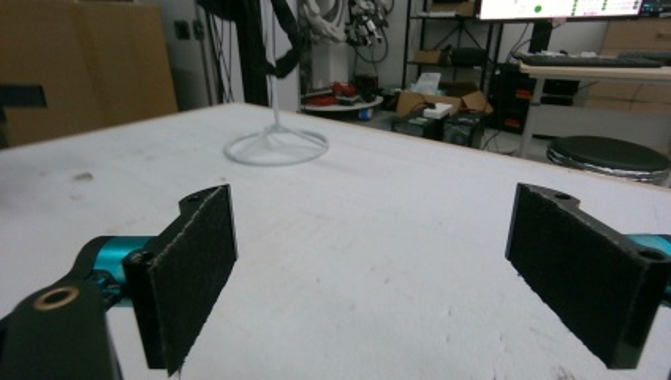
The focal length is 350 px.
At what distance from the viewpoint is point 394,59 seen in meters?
3.424

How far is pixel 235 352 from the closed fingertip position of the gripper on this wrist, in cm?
11.7

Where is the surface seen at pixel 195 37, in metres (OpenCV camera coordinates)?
(-0.866, -0.944, 2.121)

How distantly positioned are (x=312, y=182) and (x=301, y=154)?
0.296 ft

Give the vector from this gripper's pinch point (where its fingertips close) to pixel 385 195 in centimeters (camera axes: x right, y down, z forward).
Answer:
(3.9, -0.1, 21.9)

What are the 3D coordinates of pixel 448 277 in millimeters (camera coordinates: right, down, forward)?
(75, 58, 226)

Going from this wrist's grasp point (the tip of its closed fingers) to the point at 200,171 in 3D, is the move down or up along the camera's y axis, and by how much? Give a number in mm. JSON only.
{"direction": "up", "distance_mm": 26}

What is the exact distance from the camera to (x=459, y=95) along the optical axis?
105.35 inches

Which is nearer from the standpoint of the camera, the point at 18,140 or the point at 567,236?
the point at 567,236

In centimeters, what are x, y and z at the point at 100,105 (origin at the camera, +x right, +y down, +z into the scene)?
(-118.7, -42.6, 172.7)

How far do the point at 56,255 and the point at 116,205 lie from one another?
76 millimetres

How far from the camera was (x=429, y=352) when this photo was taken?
0.576 feet

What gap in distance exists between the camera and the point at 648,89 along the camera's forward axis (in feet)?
6.241

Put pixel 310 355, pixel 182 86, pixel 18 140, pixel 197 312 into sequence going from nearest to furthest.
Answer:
pixel 197 312, pixel 310 355, pixel 18 140, pixel 182 86

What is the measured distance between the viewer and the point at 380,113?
133.14 inches

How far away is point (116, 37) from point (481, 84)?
2558mm

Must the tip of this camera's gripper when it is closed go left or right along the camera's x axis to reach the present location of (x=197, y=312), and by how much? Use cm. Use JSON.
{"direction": "left", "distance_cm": 4.0}

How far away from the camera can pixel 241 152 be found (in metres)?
0.444

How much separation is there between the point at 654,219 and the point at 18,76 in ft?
6.859

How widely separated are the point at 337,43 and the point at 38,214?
3.008 metres

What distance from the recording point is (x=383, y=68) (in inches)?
138.64

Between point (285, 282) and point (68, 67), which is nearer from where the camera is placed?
point (285, 282)

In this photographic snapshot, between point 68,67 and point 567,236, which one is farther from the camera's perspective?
point 68,67

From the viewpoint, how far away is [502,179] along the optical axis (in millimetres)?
364

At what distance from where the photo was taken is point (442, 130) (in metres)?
1.780

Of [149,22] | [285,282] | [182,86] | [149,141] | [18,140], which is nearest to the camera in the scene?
[285,282]

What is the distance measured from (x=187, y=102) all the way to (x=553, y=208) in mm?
2607
